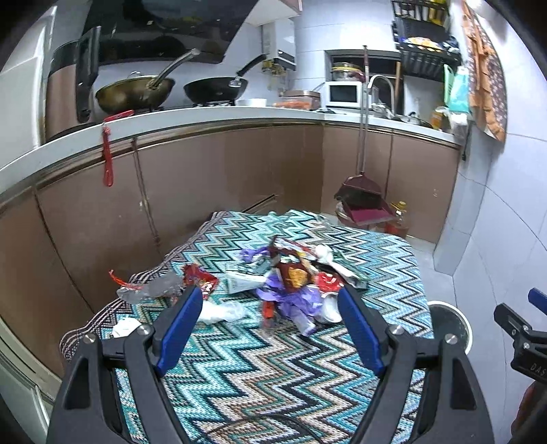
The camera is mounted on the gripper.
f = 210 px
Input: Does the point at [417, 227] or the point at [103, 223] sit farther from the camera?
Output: Of the point at [417, 227] and the point at [103, 223], the more remote from the camera is the point at [417, 227].
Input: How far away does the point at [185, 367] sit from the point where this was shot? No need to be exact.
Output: The range from the camera to the point at [185, 367] is 9 inches.
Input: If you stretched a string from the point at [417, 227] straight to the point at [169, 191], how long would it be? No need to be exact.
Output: The point at [417, 227] and the point at [169, 191] are 55 inches apart.
